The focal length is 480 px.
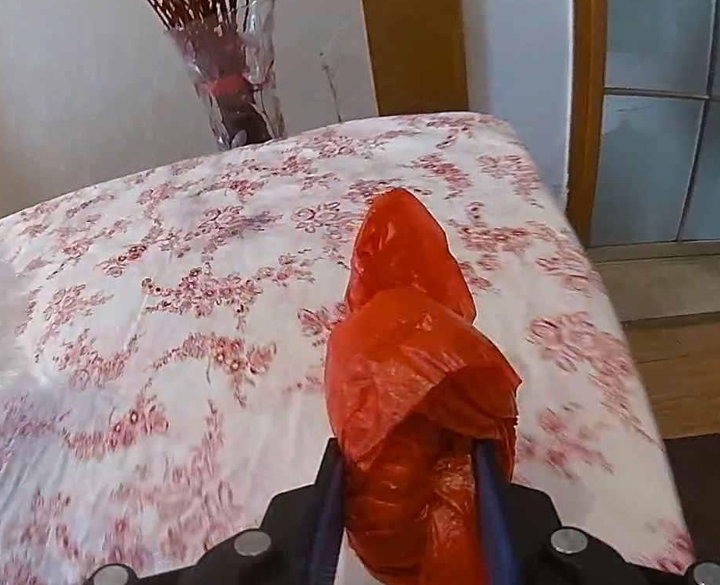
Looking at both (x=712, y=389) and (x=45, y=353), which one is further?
(x=712, y=389)

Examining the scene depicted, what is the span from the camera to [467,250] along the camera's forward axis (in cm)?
26.8

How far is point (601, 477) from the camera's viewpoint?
0.149m

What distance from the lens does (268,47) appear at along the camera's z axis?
512mm

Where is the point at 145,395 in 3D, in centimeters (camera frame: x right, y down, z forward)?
(-11.0, 4.9, 22.2)

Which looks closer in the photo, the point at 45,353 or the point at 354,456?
the point at 354,456

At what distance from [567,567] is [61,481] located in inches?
8.83

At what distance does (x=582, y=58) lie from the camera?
0.724 metres

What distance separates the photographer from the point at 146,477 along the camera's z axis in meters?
0.184

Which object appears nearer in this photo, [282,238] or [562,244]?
[562,244]

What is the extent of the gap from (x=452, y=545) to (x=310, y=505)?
0.033m

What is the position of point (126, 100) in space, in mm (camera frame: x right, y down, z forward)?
(-474, -390, 828)

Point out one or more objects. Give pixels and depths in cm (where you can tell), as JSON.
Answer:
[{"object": "bunched orange plastic bag", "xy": [414, 366], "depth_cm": 10.1}, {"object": "clear glass vase", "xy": [243, 78]}]

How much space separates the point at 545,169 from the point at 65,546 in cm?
96.3

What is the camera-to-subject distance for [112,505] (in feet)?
0.571

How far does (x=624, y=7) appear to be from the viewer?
89.5 centimetres

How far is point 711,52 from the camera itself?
911 millimetres

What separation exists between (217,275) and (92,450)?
133 mm
